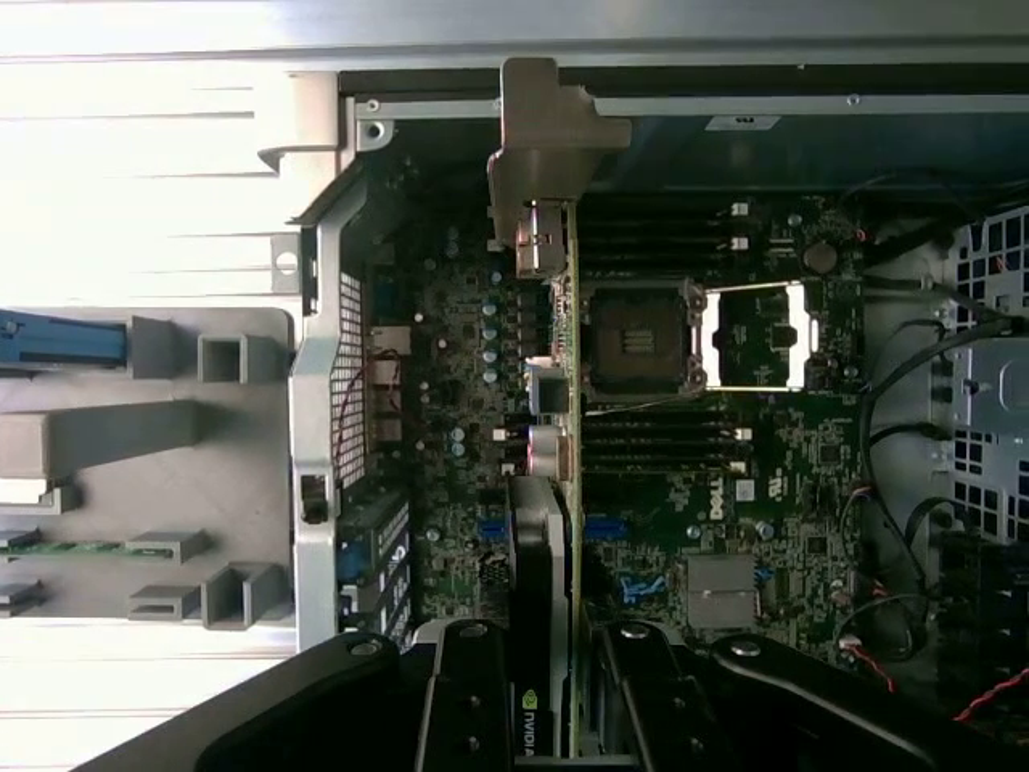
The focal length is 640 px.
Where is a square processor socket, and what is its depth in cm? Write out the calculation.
Position in the image: (645, 325)
Edges: (645, 283), (645, 398)
Span in the image = 398 - 283 = 115 px
Physical span ≈ 7.1 cm
Distance = focal length * physical span / span in the image = 640 * 7.1 / 115 = 39.5 cm
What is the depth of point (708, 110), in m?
0.245
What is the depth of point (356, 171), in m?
0.257
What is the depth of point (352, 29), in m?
0.409
